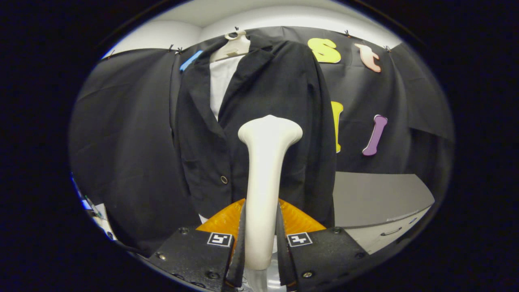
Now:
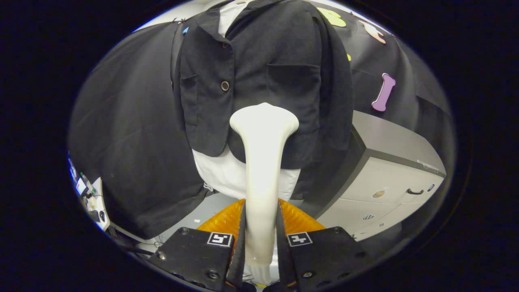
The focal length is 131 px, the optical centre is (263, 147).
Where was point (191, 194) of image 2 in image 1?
hidden
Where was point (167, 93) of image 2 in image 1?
[166, 140]
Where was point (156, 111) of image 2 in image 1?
[157, 157]
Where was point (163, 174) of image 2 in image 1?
[164, 215]
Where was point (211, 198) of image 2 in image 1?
hidden
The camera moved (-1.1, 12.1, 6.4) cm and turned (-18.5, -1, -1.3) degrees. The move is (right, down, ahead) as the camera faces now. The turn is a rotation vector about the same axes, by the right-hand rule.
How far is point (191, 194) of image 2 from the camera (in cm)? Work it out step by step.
In image 1: hidden, so can't triangulate
Depth ≈ 114.4 cm
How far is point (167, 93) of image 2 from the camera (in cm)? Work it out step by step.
In image 1: (166, 140)
Lens distortion: too large to triangulate
Depth ≈ 66.2 cm
